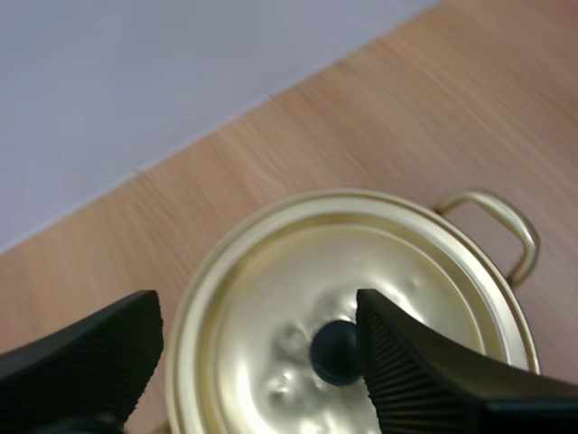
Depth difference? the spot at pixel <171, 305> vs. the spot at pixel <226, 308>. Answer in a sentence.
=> In this image, the spot at pixel <171, 305> is behind the spot at pixel <226, 308> by roughly 3.1in.
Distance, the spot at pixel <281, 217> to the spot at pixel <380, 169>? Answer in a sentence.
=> The spot at pixel <281, 217> and the spot at pixel <380, 169> are 4.8in apart.
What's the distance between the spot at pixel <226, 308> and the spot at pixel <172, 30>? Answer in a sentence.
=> The spot at pixel <226, 308> and the spot at pixel <172, 30> sit about 7.1in from each other.
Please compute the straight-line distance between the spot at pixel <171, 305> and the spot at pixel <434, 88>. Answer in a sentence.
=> The Euclidean distance from the spot at pixel <171, 305> to the spot at pixel <434, 88> measures 11.3in.
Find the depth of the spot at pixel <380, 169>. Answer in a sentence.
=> The scene depth at the spot at pixel <380, 169> is 11.3in.
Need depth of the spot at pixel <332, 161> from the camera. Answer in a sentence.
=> Looking through the camera, the spot at pixel <332, 161> is about 11.6in away.
